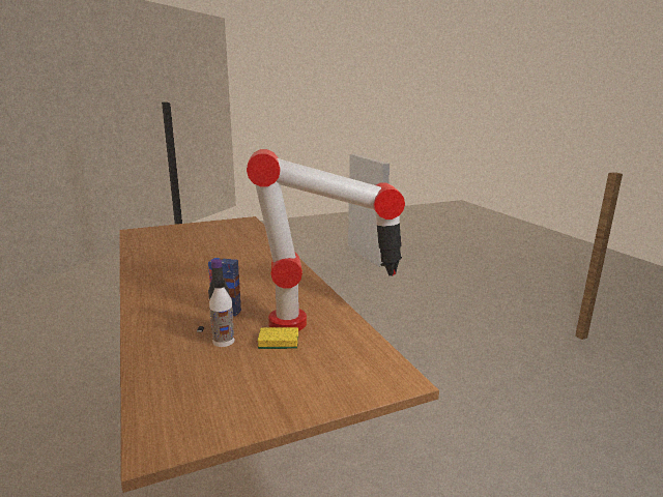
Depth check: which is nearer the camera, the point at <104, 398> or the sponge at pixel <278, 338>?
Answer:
The nearer one is the sponge at pixel <278, 338>.
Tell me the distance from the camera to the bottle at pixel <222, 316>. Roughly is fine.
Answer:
Its depth is about 1.3 m.
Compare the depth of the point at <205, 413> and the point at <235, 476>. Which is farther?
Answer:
The point at <235, 476> is further.
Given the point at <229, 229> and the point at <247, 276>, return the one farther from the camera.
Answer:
Looks like the point at <229, 229>.
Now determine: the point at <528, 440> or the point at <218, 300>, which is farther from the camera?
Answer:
It would be the point at <528, 440>.
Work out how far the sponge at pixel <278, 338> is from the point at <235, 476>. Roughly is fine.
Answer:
They're about 1.1 m apart.
